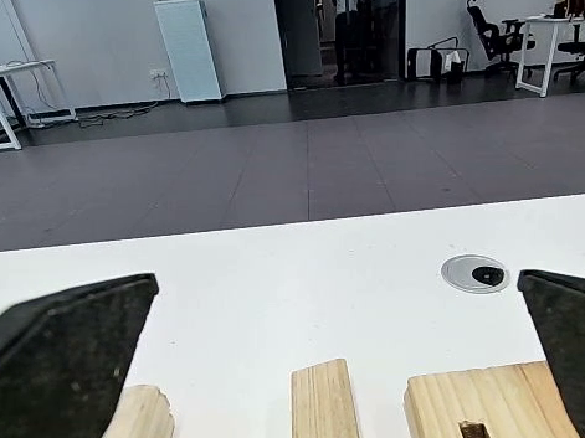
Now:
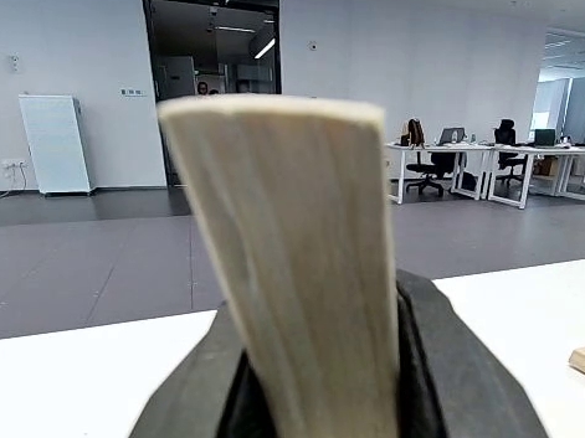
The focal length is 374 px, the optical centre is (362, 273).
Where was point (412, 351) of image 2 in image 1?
on the gripper
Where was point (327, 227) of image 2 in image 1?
moved
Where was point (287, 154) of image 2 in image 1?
moved
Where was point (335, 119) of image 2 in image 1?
moved
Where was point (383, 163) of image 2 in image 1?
moved
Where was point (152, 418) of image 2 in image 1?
on the gripper
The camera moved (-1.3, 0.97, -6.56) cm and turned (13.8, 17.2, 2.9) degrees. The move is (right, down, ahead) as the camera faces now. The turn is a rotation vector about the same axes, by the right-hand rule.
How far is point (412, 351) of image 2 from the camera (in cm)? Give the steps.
Match in image 1: it moves with the camera, so can't triangulate
Depth by eye ≈ 6.3 cm
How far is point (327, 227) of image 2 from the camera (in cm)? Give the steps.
Match in image 1: it moved, so can't triangulate
Depth by eye ≈ 5.5 cm
